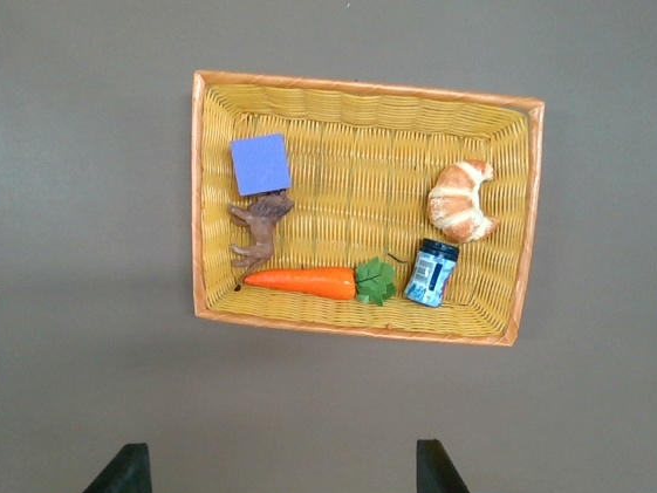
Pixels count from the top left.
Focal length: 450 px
Input: Distance from the jaw tips to the cube @ (259, 157) along the approach axis? (in cm)
Output: 36.6 cm.
Input: Distance from the jaw tips to the croissant along the approach axis? (in cm)
Output: 38.2 cm.
Input: Is the cube @ (259, 157) to the gripper's left or to its right?
Output: Left.
Input: quick check: the croissant left or right of the tool tip
Output: Right.
